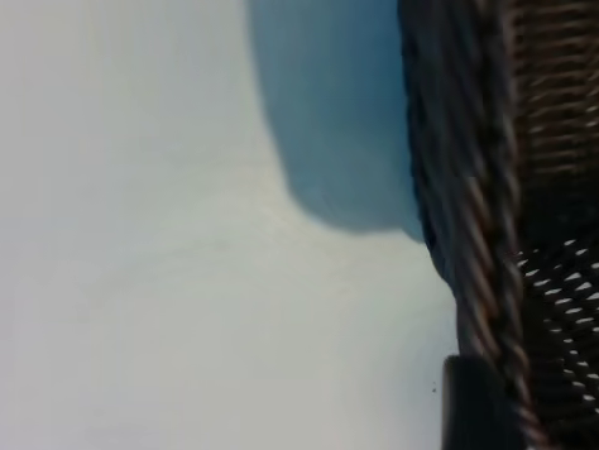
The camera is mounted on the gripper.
the point at (57, 430) camera distance (inches): 9.3
far object the point at (116, 436) vs the point at (221, 28): point at (116, 436)
the point at (187, 405) distance from lens (inches): 9.7
the point at (211, 388) camera range (inches): 9.7
range to the point at (23, 288) (inches): 8.1
range the point at (23, 288) to the point at (221, 28) (inches): 3.9
